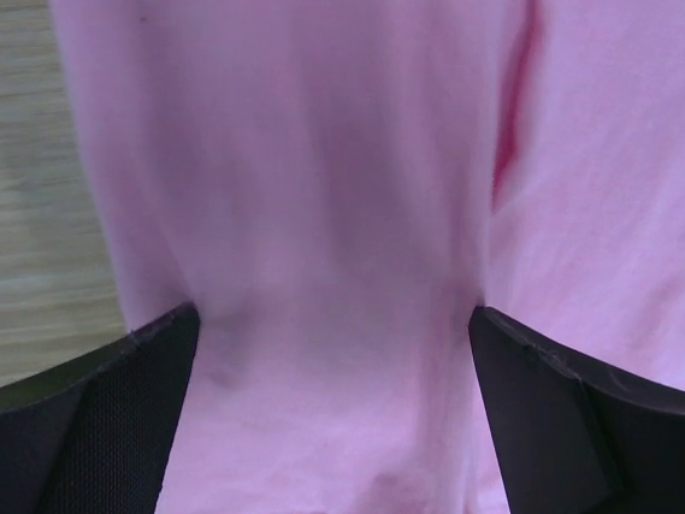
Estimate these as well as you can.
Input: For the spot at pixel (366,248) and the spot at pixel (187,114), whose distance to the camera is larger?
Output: spot at pixel (366,248)
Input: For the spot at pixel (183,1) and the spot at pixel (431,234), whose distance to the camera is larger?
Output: spot at pixel (431,234)
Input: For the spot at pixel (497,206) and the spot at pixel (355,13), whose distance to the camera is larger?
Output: spot at pixel (497,206)
